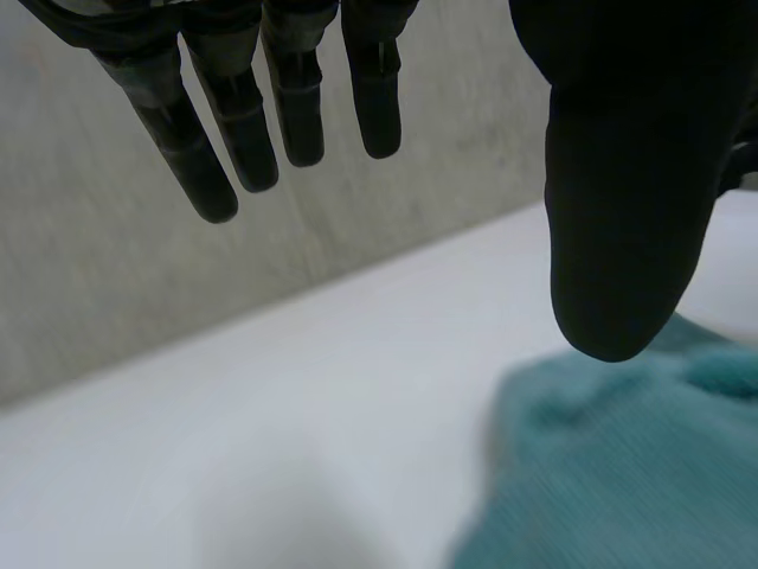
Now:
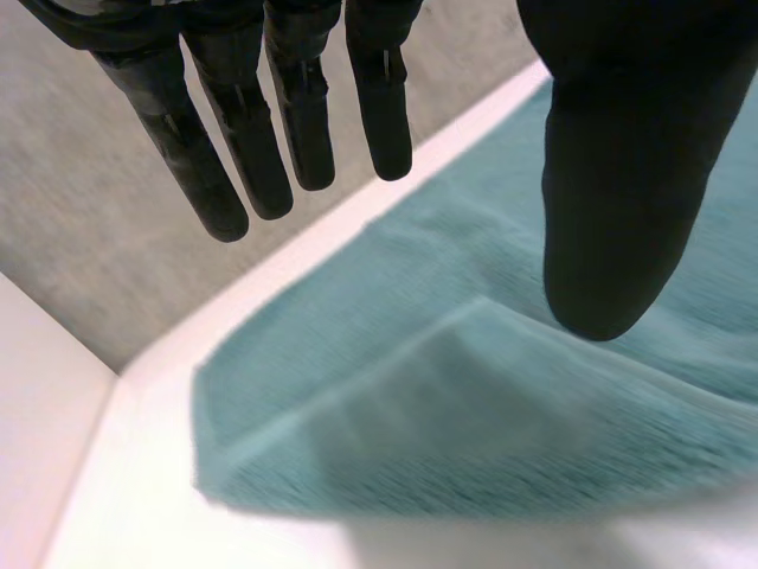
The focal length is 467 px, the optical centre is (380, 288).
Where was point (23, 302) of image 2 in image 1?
out of view
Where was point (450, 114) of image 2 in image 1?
[346, 271]
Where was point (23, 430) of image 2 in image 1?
out of view
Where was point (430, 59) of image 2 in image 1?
[339, 223]
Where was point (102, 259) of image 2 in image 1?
out of view
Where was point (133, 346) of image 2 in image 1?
out of view
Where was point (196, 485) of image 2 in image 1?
out of view
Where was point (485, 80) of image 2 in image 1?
[383, 249]
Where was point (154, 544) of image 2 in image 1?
out of view
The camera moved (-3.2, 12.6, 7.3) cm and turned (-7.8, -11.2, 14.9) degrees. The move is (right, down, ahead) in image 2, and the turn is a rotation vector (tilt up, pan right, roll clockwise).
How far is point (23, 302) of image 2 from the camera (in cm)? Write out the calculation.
Same point in image 1: out of view, so can't triangulate
Estimated depth: about 56.5 cm
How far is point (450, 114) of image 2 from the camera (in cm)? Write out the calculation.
Same point in image 1: (346, 271)
Lens distortion: small
Without the rotation = (346, 271) rotated by (7.8, 11.2, -14.9) degrees = (425, 205)
Shift in y = 205 - 114 = 91 px
Pixels from centre = 205 - 288 = -83 px
Depth = (focal length * move down - pixels from centre * move ahead) / shift = (467 * 12.6 - (-83) * 7.3) / 91 = (5884.2 - (-605.9)) / 91 = 6490.1 / 91 = 71.3 cm
